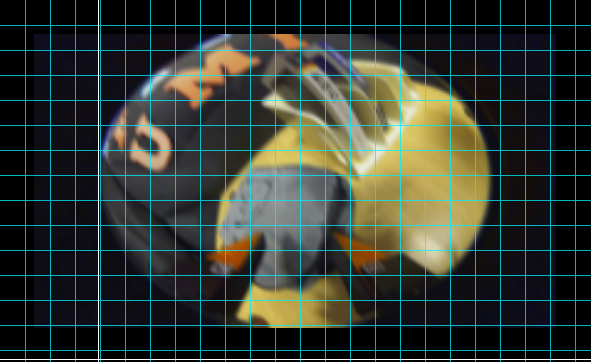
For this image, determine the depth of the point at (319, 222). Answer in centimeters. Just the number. 17.6
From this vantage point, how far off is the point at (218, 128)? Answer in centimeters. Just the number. 45.1
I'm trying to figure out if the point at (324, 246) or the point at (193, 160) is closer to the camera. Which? point at (324, 246)
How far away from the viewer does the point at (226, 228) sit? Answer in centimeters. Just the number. 35.5
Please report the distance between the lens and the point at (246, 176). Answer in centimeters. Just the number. 46.1
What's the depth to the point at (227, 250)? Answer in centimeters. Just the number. 9.6
